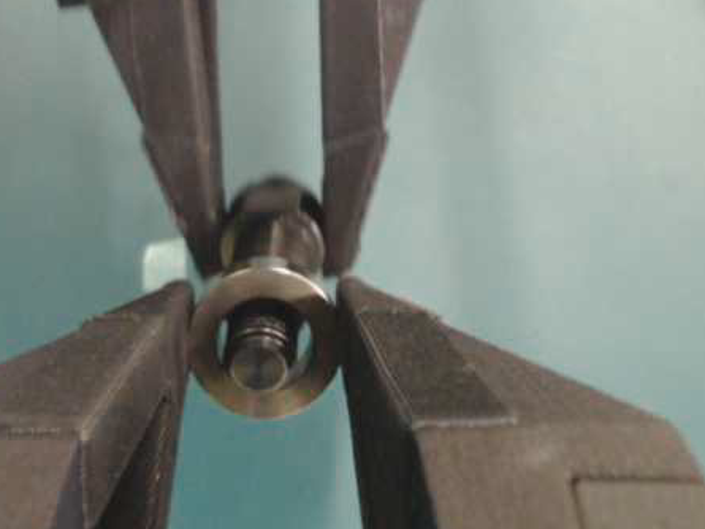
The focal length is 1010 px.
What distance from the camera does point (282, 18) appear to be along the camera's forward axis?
0.30 meters

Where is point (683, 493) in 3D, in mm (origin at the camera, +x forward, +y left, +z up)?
(75, -24, -17)

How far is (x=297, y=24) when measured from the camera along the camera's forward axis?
11.71 inches

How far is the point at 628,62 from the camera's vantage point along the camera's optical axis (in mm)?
306

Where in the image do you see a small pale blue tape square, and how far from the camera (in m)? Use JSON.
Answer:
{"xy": [167, 263], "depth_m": 0.257}

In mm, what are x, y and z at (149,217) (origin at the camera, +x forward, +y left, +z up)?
(263, 53, 12)

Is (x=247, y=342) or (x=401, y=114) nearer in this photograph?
(x=247, y=342)

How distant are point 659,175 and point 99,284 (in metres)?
0.16

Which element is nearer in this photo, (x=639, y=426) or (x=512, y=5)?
(x=639, y=426)

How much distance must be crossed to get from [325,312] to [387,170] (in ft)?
0.42

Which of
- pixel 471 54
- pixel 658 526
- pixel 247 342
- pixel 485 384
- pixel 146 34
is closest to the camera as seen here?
pixel 658 526

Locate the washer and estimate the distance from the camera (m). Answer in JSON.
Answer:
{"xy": [263, 376], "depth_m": 0.147}

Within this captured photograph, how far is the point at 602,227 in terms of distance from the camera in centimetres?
27.8

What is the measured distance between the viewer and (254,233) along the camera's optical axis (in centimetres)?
14.4

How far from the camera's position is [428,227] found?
0.27 m

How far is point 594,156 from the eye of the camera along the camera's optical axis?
11.36 inches

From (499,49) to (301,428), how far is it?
0.13 meters

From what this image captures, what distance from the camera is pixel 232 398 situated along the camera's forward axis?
0.16 metres

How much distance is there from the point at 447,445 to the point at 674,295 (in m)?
0.21
